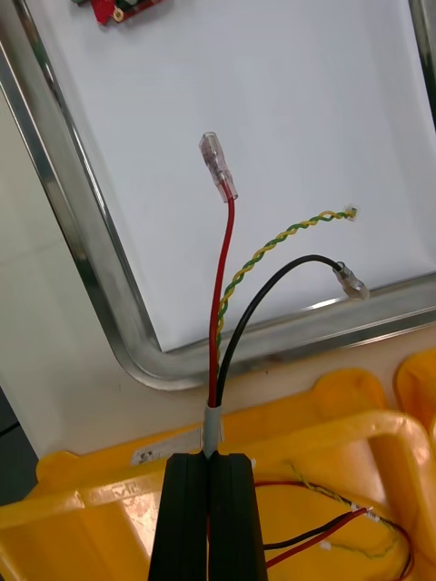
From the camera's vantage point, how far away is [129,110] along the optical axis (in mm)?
230

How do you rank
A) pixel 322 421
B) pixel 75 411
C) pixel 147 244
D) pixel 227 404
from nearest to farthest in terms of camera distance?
pixel 322 421 < pixel 147 244 < pixel 227 404 < pixel 75 411

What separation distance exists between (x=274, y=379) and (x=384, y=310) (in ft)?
0.303

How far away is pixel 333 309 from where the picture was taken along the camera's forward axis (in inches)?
9.46

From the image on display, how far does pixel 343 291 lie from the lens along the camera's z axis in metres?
0.242

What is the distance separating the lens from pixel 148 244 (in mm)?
250

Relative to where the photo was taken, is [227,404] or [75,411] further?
[75,411]

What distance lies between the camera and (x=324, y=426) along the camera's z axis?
7.79 inches

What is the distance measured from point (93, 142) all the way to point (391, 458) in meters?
0.287

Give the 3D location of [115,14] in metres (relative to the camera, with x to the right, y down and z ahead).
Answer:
(-0.056, -0.164, 0.211)

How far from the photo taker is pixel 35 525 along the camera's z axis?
0.279m

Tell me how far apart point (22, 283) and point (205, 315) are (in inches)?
5.65

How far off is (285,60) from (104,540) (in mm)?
408

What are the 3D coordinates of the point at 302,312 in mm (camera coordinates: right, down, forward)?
(63, 16, 248)

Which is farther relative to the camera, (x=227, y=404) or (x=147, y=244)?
(x=227, y=404)

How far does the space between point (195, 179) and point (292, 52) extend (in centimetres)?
9.3

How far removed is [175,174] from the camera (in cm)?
23.6

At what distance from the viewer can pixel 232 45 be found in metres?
0.214

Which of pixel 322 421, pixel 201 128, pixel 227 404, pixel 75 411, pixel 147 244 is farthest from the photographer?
pixel 75 411

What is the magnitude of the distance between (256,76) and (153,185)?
92 millimetres

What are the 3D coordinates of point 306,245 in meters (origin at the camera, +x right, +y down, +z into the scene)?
(0.064, -0.030, 0.238)

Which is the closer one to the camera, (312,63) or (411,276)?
(312,63)

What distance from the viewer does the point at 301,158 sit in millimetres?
225
